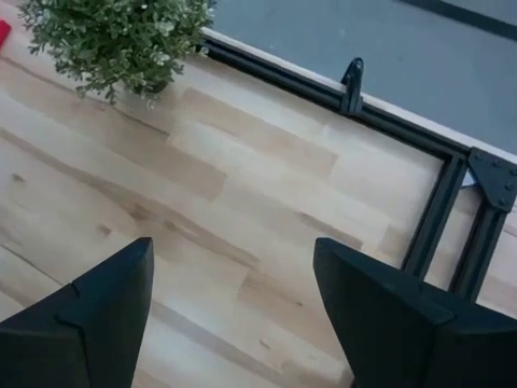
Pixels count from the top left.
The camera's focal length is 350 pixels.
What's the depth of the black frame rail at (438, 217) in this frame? 40.0 centimeters.
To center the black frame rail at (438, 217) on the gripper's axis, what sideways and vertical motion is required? Right 25.3 centimeters, then down 10.9 centimeters.
